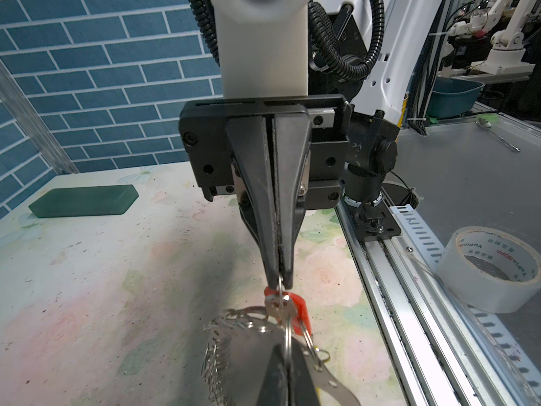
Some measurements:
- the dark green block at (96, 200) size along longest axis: 8.5 inches.
